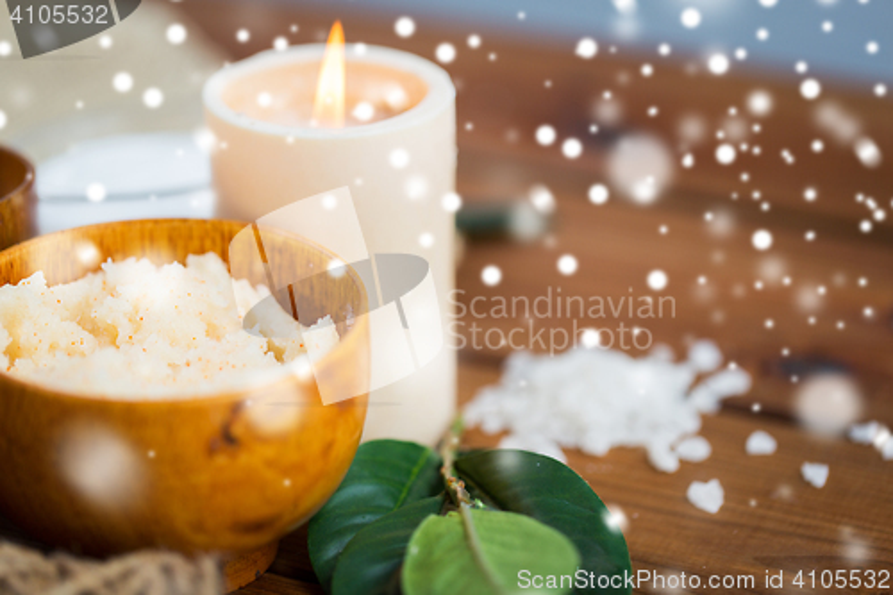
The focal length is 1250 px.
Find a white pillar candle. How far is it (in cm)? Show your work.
Location: (354, 159)
Opposite edges: (290, 49), (454, 413)
Size in the image = √((454 − 290)² + (413 − 49)²) = 399 px
Actual size ≈ 10.5 cm
Depth = focal length × actual size ÷ size in the image = 1250 × 10.5 ÷ 399 = 32.9 cm
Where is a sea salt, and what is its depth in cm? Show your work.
Location: (608, 402)
Opposite edges: (465, 410), (747, 388)
Size in the image = √((747 − 465)² + (410 − 388)²) = 283 px
Actual size ≈ 8.4 cm
Depth = focal length × actual size ÷ size in the image = 1250 × 8.4 ÷ 283 = 37.1 cm
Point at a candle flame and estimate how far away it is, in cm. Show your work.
Location: (331, 83)
Opposite edges: (327, 127), (338, 22)
Size in the image = √((338 − 327)² + (127 − 22)²) = 106 px
Actual size ≈ 2.9 cm
Depth = focal length × actual size ÷ size in the image = 1250 × 2.9 ÷ 106 = 34.2 cm
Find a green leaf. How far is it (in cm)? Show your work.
Location: (550, 506)
Opposite edges: (474, 452), (631, 565)
Size in the image = √((631 − 474)² + (565 − 452)²) = 193 px
Actual size ≈ 4.6 cm
Depth = focal length × actual size ÷ size in the image = 1250 × 4.6 ÷ 193 = 29.8 cm
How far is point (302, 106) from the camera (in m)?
0.358
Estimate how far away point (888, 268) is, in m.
0.433
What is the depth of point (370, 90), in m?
0.359
